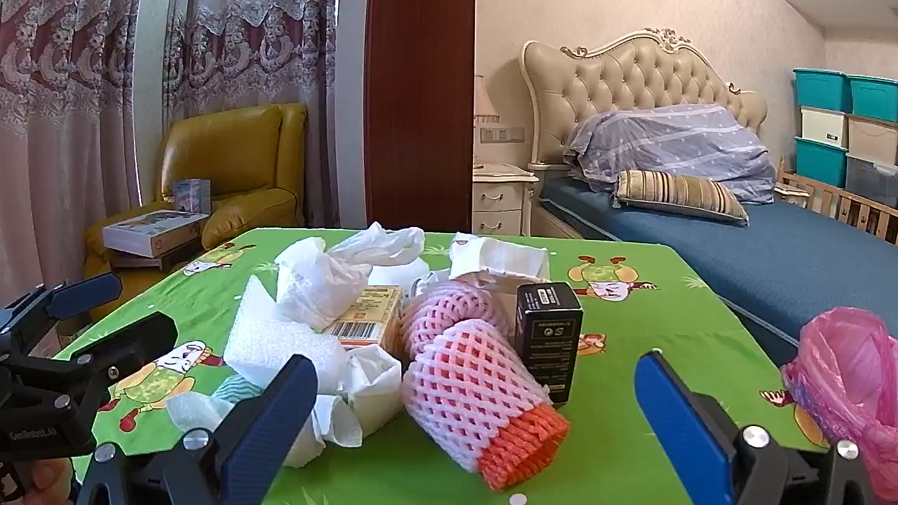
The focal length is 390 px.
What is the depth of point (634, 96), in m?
2.069
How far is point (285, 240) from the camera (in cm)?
63.0
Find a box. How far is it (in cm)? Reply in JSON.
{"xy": [548, 311], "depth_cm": 24.1}
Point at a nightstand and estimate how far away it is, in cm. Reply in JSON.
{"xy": [500, 187], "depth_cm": 184.3}
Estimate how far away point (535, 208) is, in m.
2.152
